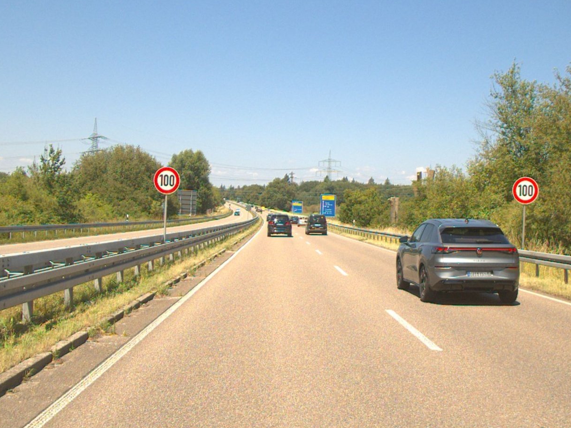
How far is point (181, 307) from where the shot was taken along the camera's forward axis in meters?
12.8

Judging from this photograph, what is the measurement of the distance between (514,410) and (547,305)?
815 centimetres

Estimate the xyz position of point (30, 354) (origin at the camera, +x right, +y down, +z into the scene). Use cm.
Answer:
(-251, 132, 752)

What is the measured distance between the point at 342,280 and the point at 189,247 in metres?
10.7

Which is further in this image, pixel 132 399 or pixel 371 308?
pixel 371 308

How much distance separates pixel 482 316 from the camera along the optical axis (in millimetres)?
11950

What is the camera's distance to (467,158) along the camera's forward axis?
47.8m

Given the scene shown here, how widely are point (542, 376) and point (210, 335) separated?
420 centimetres

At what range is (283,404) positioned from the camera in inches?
244

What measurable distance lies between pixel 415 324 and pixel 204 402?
541 centimetres

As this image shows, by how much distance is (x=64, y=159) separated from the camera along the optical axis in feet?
189

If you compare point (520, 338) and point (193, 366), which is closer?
point (193, 366)

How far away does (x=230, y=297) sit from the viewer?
14489mm

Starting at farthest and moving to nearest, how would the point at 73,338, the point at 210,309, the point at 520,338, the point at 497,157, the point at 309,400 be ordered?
the point at 497,157
the point at 210,309
the point at 520,338
the point at 73,338
the point at 309,400

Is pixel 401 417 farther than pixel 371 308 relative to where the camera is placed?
No

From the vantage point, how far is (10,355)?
7485 mm

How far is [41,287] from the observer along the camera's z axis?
31.5 ft

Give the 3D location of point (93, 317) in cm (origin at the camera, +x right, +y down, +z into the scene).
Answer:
(-260, 134, 1030)

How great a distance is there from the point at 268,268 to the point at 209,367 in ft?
49.4

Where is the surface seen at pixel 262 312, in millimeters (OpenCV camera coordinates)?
(-368, 1512, 12195)

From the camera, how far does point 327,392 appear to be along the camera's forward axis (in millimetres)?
6627

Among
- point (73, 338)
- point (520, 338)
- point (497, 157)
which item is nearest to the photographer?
point (73, 338)

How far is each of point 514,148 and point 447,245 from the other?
28716 mm
